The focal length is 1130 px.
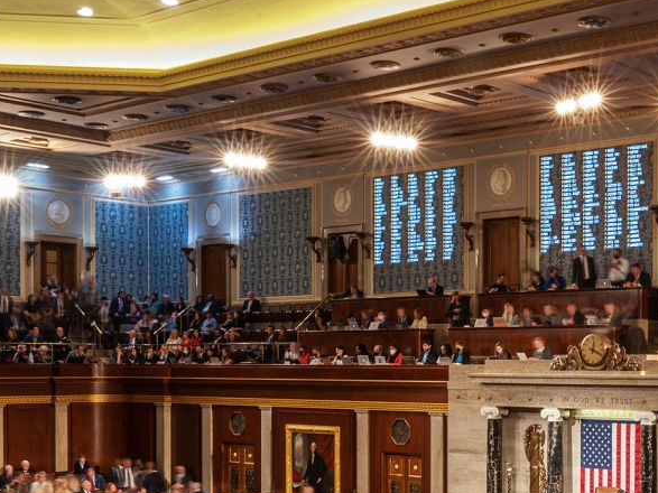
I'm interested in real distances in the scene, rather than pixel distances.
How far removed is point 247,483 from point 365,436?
138 inches

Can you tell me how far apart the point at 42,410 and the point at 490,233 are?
9.78m

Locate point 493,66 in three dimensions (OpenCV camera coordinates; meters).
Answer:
(2.67, -2.89, 18.43)

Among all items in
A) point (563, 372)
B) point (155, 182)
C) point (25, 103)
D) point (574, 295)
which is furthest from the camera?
point (155, 182)

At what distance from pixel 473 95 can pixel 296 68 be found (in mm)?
3196

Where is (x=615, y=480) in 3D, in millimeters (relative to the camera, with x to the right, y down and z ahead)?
(4197, 3428, 16019)

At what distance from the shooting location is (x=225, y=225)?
94.6 feet

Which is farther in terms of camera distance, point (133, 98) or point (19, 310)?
point (19, 310)

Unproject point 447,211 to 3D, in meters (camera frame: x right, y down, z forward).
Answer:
(2.49, -0.74, 23.74)

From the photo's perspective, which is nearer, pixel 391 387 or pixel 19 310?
pixel 391 387

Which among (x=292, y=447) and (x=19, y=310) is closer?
(x=292, y=447)

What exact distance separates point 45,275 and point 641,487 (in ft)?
58.3

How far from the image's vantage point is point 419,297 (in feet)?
74.5

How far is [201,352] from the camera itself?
24657 mm

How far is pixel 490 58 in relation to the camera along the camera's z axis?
18402mm

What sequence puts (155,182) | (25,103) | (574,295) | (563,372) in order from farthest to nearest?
(155,182), (25,103), (574,295), (563,372)

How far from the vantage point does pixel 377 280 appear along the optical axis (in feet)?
82.5

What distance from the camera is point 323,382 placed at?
20.9 m

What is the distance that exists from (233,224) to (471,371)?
1167cm

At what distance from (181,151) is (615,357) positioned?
1376 cm

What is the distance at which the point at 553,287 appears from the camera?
2022 cm

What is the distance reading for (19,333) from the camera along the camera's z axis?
83.6ft

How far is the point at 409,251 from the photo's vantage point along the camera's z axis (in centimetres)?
2445
